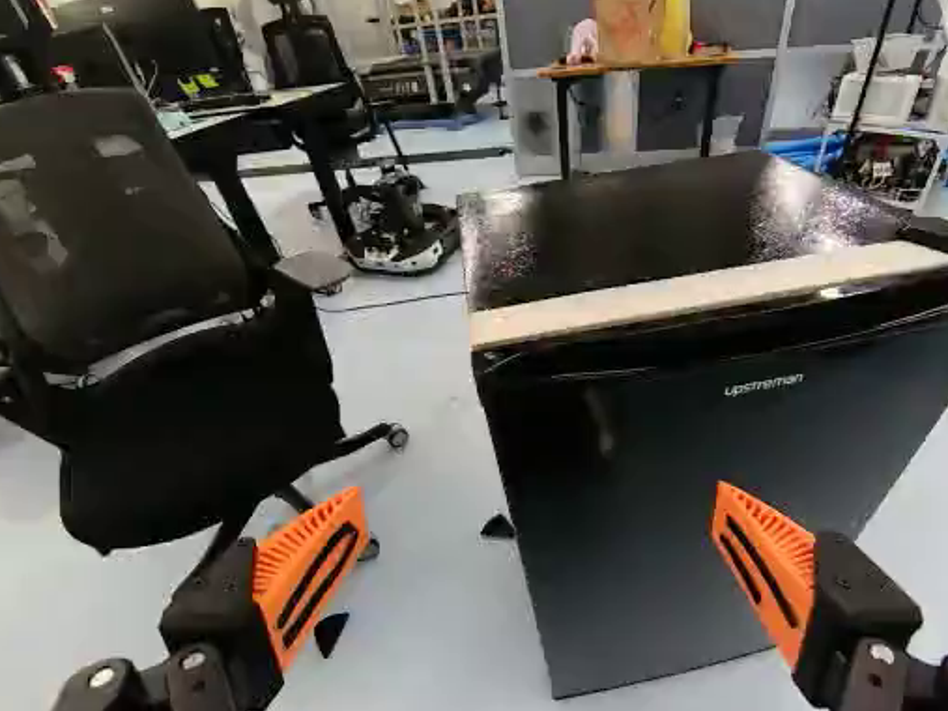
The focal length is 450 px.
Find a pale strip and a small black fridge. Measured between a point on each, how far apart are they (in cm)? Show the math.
Pale strip: pixel (660, 298), depth: about 35.7 cm
Small black fridge: pixel (694, 324), depth: about 33.0 cm
Gap across the image: about 3.1 cm
Depth gap = 35.7 - 33.0 = 2.7 cm
Distance = sqrt(gap across the image^2 + depth gap^2) = sqrt(3.1^2 + 2.7^2) = 4.1 cm
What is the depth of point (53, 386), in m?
0.75
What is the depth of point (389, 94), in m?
4.89
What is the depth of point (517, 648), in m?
0.90
